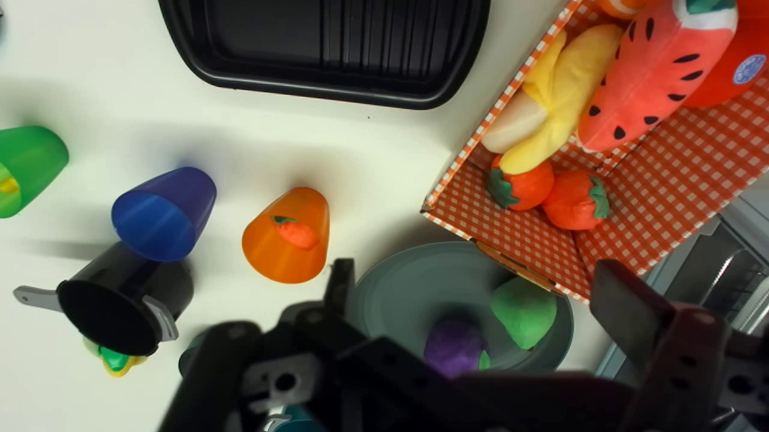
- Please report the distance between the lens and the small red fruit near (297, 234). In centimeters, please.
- approx. 42.3 centimeters
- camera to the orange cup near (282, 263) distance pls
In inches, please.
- approx. 17.0 inches
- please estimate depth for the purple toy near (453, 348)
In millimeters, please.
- approx. 467 millimeters
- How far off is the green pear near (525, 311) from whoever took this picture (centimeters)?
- approx. 42.9 centimeters
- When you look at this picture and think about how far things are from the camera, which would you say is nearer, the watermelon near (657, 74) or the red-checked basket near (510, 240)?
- the watermelon
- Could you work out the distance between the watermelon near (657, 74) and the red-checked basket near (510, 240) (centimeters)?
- approx. 15.9 centimeters
